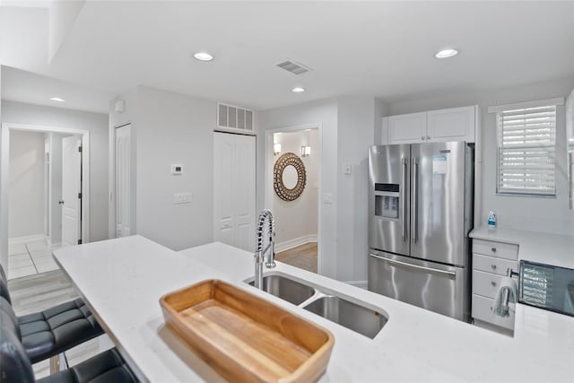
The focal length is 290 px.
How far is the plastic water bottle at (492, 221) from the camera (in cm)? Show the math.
Edge pixels: (492, 210), (492, 229)
Real span ≈ 19.1 cm
Span in pixels = 229 − 210 = 19 px
Depth = focal length × real span ÷ span in pixels = 290 × 19.1 ÷ 19 = 291.5 cm
